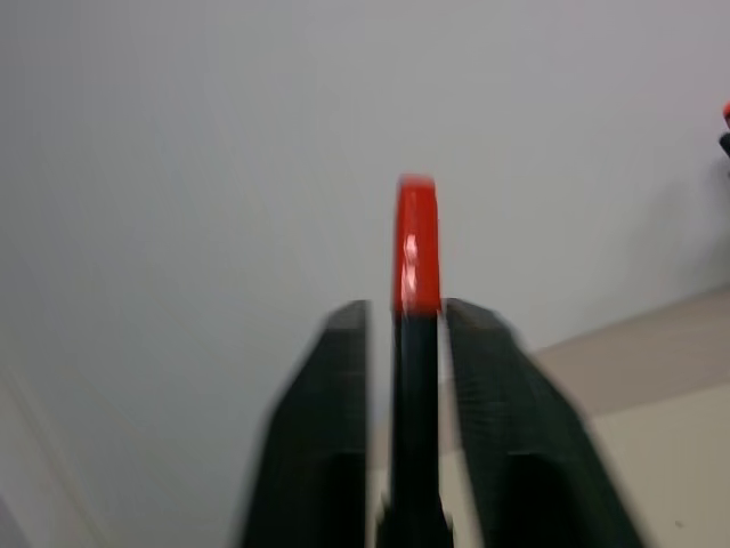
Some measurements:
Operator: What's the z-distance of the marker located at 416,246 from the camera?
(A) 5.9 cm
(B) 18.1 cm
(C) 3.4 cm
(D) 10.3 cm
Robot: D
Operator: What's the z-distance of the spot at 485,344 from the camera?
(A) 4.2 cm
(B) 7.9 cm
Robot: B
Operator: What's the z-distance of the spot at 431,514 from the camera?
(A) 8.6 cm
(B) 14.1 cm
Robot: A
Operator: What's the z-distance of the spot at 98,407 from the camera?
(A) 83.9 cm
(B) 133.2 cm
Robot: A
Operator: What's the z-distance of the spot at 142,448 from the camera?
(A) 392.6 cm
(B) 847.8 cm
(C) 84.2 cm
(D) 181.8 cm
Robot: C
